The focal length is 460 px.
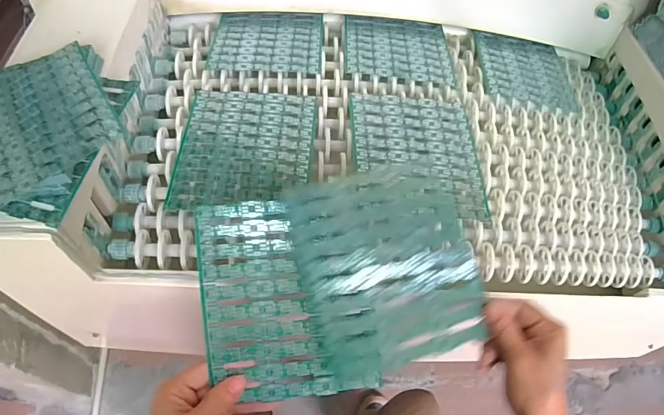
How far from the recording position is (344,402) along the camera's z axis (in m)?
1.22

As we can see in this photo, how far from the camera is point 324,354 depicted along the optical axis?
1.199 ft

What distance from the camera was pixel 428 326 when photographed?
0.37 m

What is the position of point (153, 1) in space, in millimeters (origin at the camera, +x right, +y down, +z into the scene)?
(-233, -294, 562)

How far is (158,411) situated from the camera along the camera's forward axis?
0.32m

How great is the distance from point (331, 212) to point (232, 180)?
0.432ft

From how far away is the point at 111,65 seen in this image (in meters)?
0.44

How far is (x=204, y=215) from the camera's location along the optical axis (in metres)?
0.38

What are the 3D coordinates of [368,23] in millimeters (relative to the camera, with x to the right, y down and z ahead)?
(59, -271, 639)

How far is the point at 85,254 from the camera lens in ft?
1.28

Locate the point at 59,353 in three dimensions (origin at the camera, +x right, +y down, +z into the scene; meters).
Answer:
(-0.689, 0.356, 0.986)

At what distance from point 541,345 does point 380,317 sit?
0.14 metres

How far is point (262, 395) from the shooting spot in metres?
0.35

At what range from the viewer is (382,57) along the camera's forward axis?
0.59m
